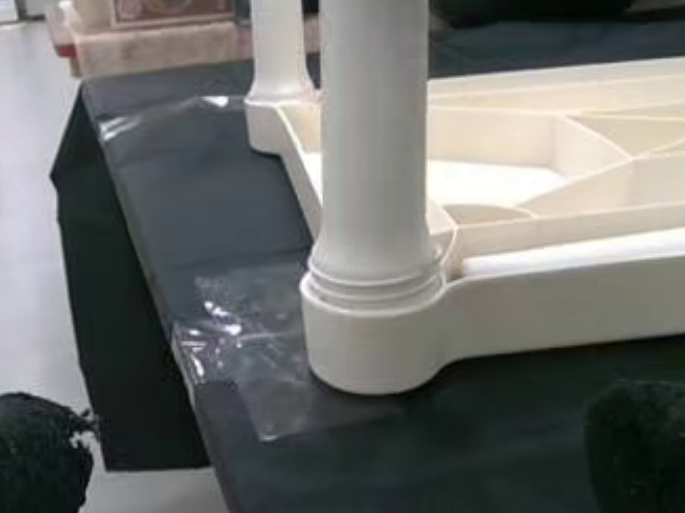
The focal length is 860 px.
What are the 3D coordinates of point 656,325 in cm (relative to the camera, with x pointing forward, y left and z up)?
(33.9, -12.0, -2.8)

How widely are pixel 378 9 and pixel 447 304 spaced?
106mm

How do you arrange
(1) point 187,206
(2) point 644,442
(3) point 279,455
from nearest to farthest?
(2) point 644,442, (3) point 279,455, (1) point 187,206

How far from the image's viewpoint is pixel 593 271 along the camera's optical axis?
1.059ft

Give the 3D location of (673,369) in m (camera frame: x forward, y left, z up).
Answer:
(0.324, -0.122, -0.043)

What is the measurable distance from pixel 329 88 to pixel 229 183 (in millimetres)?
281

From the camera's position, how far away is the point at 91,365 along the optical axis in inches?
42.96

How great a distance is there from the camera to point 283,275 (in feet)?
1.385

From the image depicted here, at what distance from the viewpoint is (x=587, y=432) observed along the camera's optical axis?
4.20 inches

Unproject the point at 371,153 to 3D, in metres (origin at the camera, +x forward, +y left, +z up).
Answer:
(0.290, -0.009, 0.033)

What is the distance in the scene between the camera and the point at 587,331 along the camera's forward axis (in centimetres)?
33.4

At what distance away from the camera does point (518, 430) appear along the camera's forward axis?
0.291m

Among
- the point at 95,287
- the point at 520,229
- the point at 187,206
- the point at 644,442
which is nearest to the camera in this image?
the point at 644,442

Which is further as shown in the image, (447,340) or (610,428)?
(447,340)

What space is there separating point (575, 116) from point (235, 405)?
30.5cm

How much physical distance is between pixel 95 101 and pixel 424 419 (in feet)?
2.059

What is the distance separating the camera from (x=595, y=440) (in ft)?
0.341

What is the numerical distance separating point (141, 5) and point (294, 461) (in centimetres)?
120.5

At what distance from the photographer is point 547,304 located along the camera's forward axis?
1.067ft

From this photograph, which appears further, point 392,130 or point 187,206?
point 187,206

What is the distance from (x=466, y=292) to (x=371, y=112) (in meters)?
0.077

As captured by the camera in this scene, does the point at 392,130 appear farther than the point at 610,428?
Yes

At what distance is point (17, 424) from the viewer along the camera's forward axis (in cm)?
8.4
